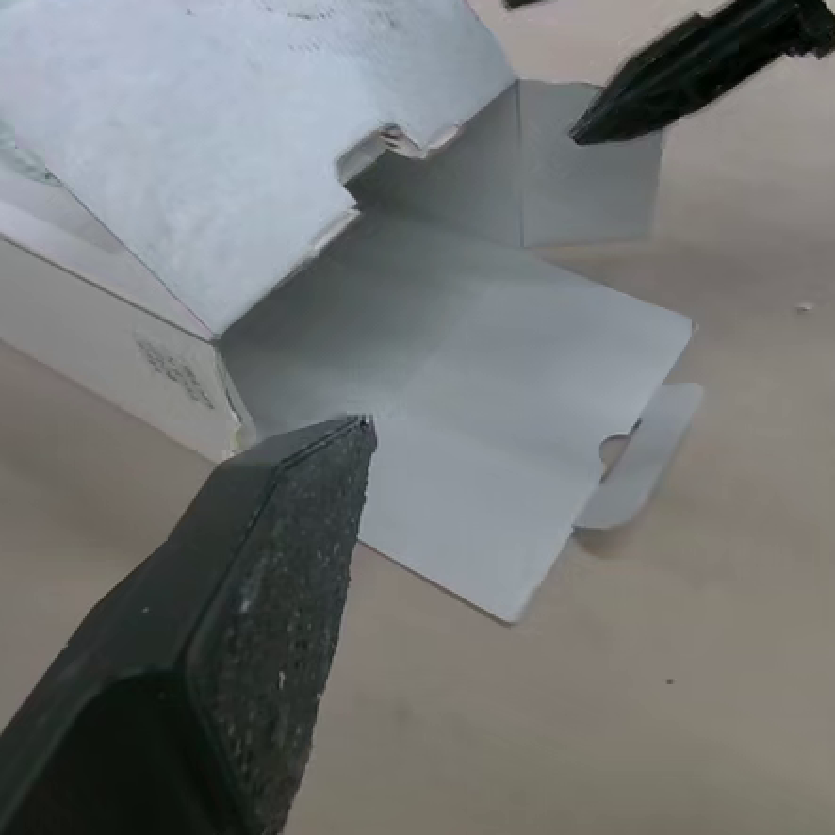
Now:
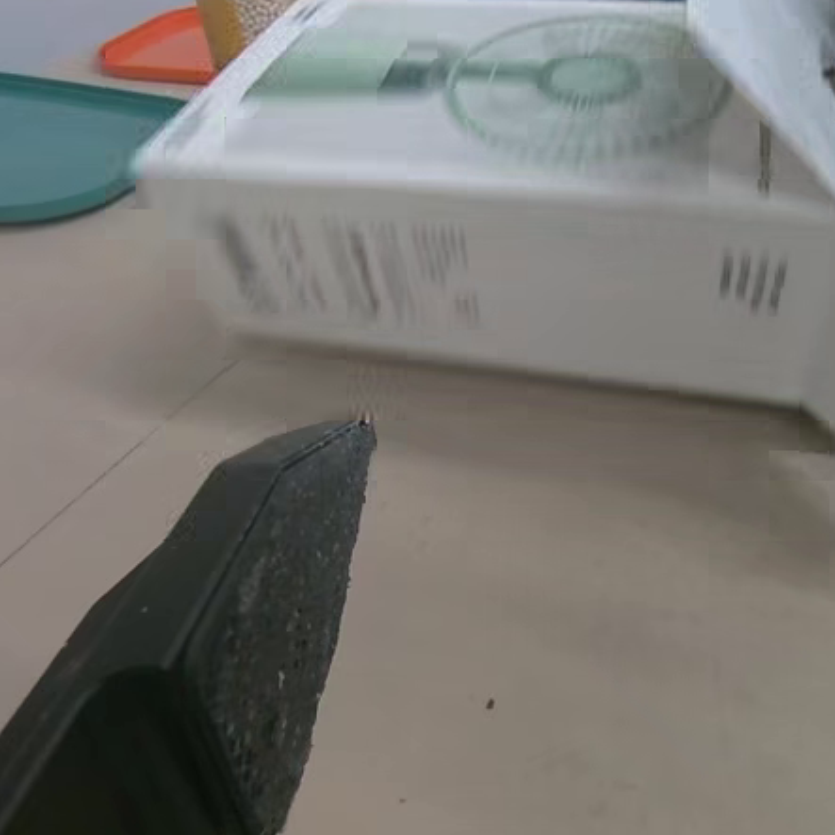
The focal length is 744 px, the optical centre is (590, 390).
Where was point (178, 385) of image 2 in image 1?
hidden
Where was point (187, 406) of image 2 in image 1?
hidden
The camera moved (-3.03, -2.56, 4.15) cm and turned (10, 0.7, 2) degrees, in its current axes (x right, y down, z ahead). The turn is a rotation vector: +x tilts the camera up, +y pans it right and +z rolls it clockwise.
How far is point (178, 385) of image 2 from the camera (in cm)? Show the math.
In image 1: hidden, so can't triangulate
Estimated depth: about 30.2 cm
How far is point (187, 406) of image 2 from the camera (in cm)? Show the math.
In image 1: hidden, so can't triangulate
Estimated depth: about 29.4 cm
